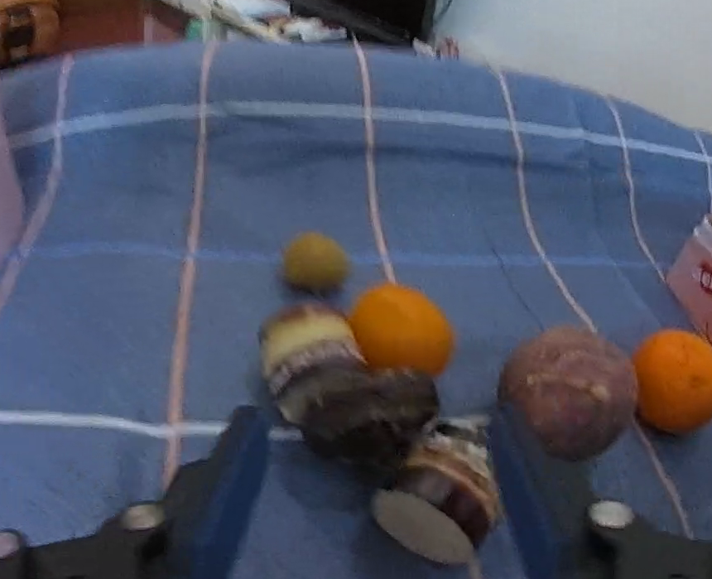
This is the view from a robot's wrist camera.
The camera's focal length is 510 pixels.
1. Give me the depth of pixel (286,12).
Approx. 1.761 metres
2. Is the camera closer to pixel (533,159) than to the cut chestnut at (444,489)?
No
3. Compute the depth difference, pixel (564,288) minus pixel (656,393).
Approx. 0.068 metres
4. how far between the cut chestnut at (444,489) and pixel (533,159)
Approx. 0.220 metres
5. Tell me how far it is between pixel (617,421) and pixel (656,393).
Approx. 0.051 metres
6. What's the depth of pixel (549,427) in this frame?
Approx. 0.149 metres
7. Is pixel (354,440) more distant from the camera than 0.3 metres?
No
8. How far is pixel (617,421) from me, looking through this camera?
Approx. 0.140 metres
